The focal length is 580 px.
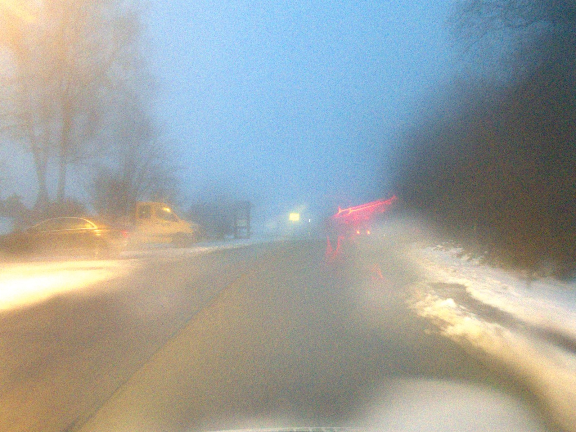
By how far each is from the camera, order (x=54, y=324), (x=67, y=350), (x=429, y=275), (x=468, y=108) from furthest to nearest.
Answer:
(x=429, y=275)
(x=468, y=108)
(x=54, y=324)
(x=67, y=350)

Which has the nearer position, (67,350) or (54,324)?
(67,350)

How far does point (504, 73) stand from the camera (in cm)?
1300

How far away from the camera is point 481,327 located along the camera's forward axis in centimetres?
729

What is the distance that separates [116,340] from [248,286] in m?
5.92

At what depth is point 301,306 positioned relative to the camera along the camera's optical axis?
9883 millimetres

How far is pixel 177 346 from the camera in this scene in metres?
6.89

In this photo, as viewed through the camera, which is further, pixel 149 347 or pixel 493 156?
pixel 493 156

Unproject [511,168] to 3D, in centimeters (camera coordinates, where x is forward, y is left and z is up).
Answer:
(1342, -517, 106)

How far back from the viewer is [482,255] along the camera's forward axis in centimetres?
1759

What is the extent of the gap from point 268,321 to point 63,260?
13999mm

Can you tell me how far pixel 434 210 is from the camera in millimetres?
28932

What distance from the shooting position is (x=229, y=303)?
10125 mm

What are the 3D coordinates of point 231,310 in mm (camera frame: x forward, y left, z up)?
(9422, 911, -1453)

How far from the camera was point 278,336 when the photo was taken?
7.47 metres

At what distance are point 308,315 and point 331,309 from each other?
0.76 meters

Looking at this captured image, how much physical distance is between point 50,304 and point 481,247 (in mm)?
13523

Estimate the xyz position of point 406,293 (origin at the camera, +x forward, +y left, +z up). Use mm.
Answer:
(11509, -2344, -1474)

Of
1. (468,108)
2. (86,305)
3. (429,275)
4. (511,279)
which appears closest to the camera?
(86,305)

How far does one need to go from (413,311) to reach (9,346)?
597 cm

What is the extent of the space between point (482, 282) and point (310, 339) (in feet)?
20.3

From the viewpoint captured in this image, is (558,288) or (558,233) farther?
(558,233)

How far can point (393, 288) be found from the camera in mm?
12501
